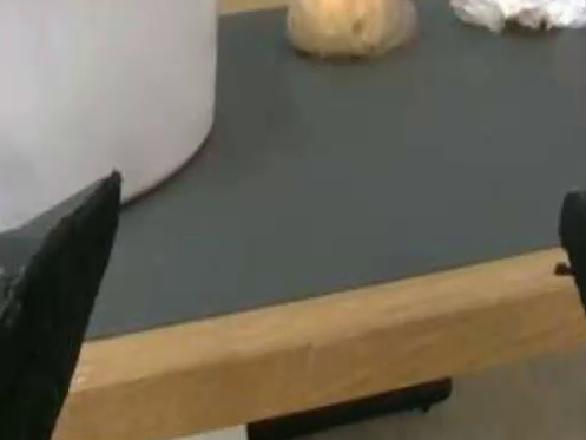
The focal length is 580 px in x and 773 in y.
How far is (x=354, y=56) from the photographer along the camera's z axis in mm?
398

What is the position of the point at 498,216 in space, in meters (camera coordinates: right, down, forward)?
(0.082, -0.001, 0.231)

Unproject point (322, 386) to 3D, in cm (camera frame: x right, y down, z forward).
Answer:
(1.0, 4.1, 19.3)

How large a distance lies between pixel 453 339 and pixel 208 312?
83 mm

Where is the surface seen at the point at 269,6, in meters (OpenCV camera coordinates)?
(-0.025, -0.165, 0.590)

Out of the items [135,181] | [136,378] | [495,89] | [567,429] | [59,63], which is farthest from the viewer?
[567,429]

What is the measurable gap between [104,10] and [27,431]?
15.2 centimetres

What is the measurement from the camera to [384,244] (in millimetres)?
222

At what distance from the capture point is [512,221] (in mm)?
228

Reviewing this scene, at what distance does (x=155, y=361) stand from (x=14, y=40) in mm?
98

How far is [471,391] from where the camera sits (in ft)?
4.26

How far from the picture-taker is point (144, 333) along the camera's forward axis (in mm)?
193

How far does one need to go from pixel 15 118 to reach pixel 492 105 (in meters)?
0.24

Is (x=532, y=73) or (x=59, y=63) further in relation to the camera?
(x=532, y=73)

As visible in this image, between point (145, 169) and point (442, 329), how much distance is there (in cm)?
13.9

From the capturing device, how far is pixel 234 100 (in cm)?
35.4

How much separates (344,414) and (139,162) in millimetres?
1042

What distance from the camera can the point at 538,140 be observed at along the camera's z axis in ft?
0.92

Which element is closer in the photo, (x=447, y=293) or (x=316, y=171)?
(x=447, y=293)

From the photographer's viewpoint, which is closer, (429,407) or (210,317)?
(210,317)

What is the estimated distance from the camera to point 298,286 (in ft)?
0.68

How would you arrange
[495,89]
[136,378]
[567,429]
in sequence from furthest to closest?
[567,429] > [495,89] > [136,378]

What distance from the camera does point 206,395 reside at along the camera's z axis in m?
0.19
